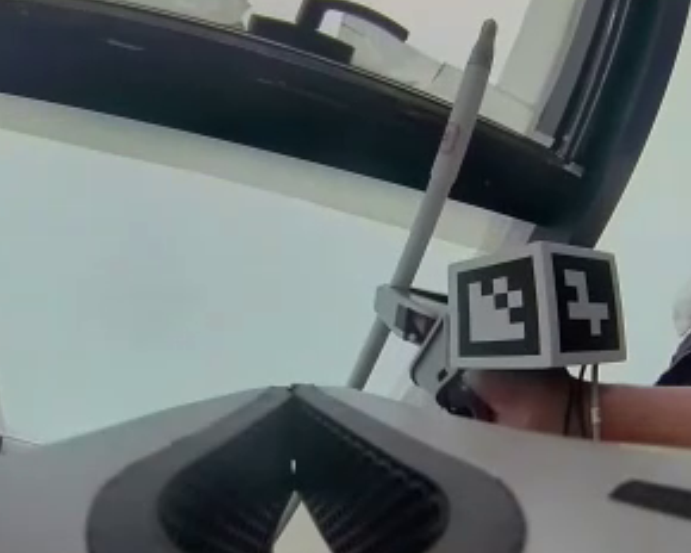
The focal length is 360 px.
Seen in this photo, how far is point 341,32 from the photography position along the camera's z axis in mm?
330

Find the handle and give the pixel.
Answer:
[437, 210]

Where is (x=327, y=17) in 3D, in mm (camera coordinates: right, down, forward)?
(-11, -270, 317)

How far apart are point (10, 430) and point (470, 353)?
35.24 inches

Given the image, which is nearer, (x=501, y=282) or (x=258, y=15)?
(x=501, y=282)

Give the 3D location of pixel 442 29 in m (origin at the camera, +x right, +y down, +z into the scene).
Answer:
(0.131, -0.298, 0.380)

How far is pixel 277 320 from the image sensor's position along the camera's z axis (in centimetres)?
54.8

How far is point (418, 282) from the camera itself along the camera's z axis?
592 mm

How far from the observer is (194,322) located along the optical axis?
0.51 meters

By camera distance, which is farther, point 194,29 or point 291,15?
point 291,15

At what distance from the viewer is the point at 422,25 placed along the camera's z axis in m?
0.37

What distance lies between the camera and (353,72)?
1.071 ft

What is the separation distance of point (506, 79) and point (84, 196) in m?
0.58

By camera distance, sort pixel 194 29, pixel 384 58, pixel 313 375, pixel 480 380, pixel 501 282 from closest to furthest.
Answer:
pixel 501 282 < pixel 480 380 < pixel 194 29 < pixel 384 58 < pixel 313 375

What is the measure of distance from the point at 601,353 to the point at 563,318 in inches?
1.51

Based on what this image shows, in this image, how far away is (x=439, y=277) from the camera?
59.7cm

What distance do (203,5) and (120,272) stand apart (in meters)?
0.35

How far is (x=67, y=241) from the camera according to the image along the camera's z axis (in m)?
0.37
